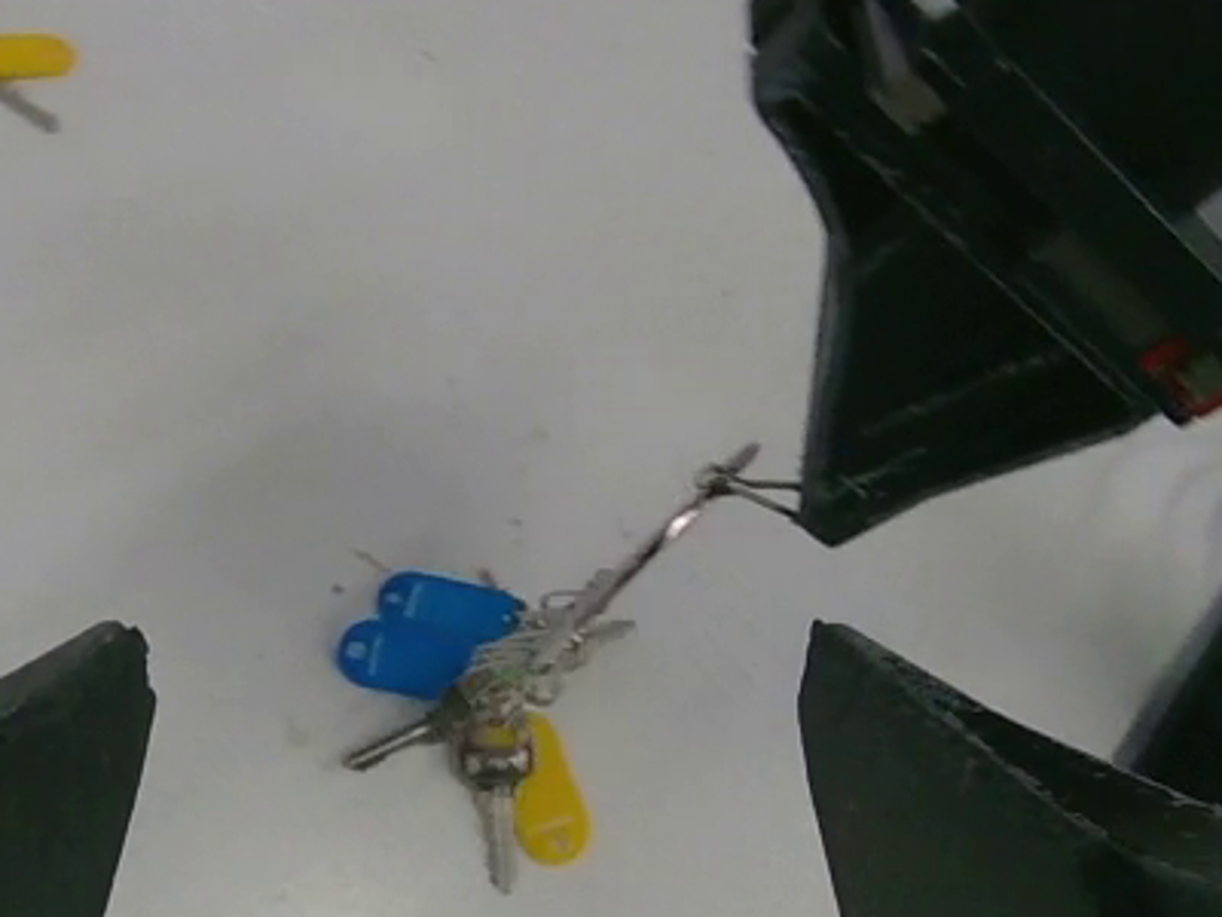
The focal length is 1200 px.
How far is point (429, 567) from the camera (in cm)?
41.4
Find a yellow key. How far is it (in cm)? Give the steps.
Position in the image: (554, 826)
Opposite edges: (552, 722), (552, 863)
Size in the image = 863 - 722 = 141 px
Actual size ≈ 4.4 cm
Depth = focal length · actual size / size in the image = 1200 · 4.4 / 141 = 37.4 cm
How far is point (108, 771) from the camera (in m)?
0.134
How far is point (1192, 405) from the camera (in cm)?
20.9
